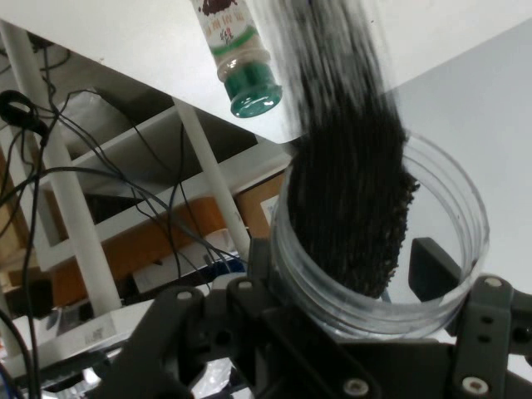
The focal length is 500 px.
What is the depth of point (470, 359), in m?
0.104
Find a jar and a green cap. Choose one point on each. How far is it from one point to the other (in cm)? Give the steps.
Jar: at (241, 56), depth ≈ 32.7 cm
Green cap: at (253, 91), depth ≈ 32.2 cm
Difference across the image ≈ 2.5 cm
Depth difference = 32.7 − 32.2 = 0.5 cm
Distance = √(difference across the image² + depth difference²) = √(2.5² + 0.5²) = 2.5 cm
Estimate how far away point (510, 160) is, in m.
0.932
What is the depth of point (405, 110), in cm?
101.3
